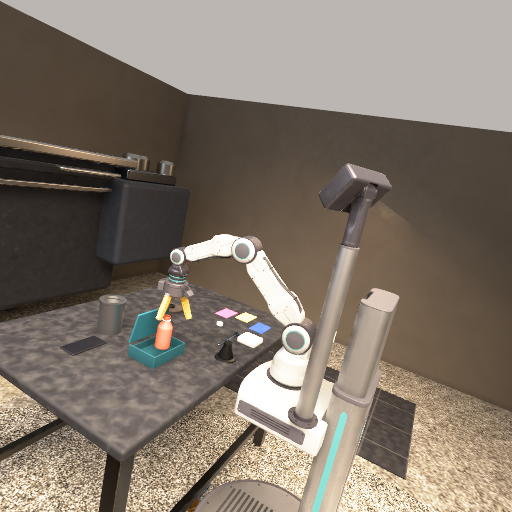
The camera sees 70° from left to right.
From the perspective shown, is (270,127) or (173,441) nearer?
(173,441)

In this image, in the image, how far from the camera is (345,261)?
0.929 meters

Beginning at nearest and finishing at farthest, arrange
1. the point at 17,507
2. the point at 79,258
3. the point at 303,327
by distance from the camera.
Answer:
the point at 303,327, the point at 17,507, the point at 79,258

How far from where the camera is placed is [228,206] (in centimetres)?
448.9

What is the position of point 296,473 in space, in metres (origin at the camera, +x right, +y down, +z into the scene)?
(0.230, 1.234, 2.055)

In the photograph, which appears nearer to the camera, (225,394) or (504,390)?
(225,394)

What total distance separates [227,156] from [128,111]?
1.203 m

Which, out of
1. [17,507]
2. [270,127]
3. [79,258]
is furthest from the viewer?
[270,127]

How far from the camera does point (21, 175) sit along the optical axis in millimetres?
2503

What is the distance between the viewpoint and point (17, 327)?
1412 mm

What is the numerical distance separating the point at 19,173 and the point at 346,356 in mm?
2525

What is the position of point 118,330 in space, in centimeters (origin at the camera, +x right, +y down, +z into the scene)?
(-58.0, 31.4, 152.7)

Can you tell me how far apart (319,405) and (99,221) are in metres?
2.697

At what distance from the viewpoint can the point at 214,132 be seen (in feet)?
14.718

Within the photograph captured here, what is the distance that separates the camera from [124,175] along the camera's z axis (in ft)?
10.309

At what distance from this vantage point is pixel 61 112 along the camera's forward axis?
10.751 ft

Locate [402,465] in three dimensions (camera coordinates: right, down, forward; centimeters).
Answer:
(92.9, 132.8, 229.6)

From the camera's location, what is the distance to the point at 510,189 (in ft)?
10.411

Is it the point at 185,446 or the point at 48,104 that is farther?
the point at 48,104

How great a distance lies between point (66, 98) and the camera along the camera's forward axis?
10.764 ft

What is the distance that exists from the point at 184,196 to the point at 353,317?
7.217 feet

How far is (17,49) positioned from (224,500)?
3.424 meters

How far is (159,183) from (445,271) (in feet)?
9.413
